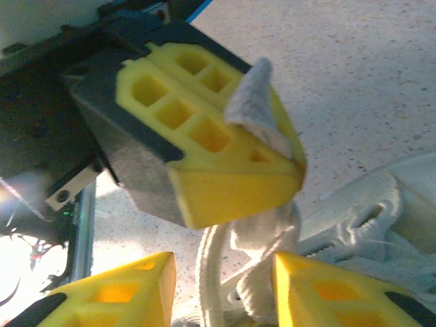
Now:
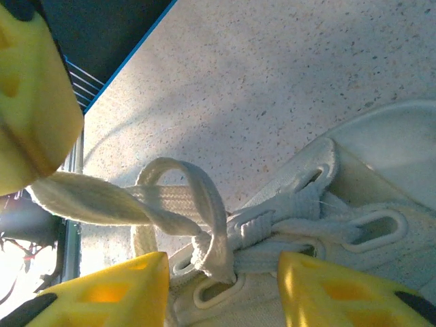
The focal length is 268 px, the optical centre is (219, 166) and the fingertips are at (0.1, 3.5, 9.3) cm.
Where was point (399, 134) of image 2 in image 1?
out of view
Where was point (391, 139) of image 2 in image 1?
out of view
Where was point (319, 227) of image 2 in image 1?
[390, 271]
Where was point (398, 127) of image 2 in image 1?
out of view
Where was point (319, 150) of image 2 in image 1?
[377, 184]
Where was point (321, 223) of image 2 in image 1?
[392, 267]
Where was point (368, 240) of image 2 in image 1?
out of view
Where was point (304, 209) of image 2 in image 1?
[370, 249]
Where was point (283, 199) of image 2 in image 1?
[341, 233]
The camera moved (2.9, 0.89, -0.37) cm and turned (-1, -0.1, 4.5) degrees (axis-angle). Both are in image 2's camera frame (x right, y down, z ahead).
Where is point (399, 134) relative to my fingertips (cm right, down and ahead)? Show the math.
Same point in image 1: out of view, so can't triangulate
Depth by eye ~ 11.0 cm
Right of the camera = (x - centre x) * depth / focal length = (399 - 219) * 11.0 / 268 = 7.4 cm
Down from the camera = (y - centre y) * depth / focal length = (134 - 166) * 11.0 / 268 = -1.3 cm
Offset = (right, down, depth) - fingertips = (7.4, -1.3, 11.0) - (0.1, 3.5, 9.3) = (7.3, -4.8, 1.7) cm
If I closed now, would that point be between the fingertips? no
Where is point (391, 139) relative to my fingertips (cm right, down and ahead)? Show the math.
Same point in image 1: out of view, so can't triangulate
Depth by eye ~ 11.1 cm
Right of the camera = (x - centre x) * depth / focal length = (391 - 219) * 11.1 / 268 = 7.1 cm
Down from the camera = (y - centre y) * depth / focal length = (139 - 166) * 11.1 / 268 = -1.1 cm
Offset = (right, down, depth) - fingertips = (7.1, -1.1, 11.1) - (0.1, 3.5, 9.3) = (7.0, -4.6, 1.8) cm
If I closed now, would that point be between the fingertips? no
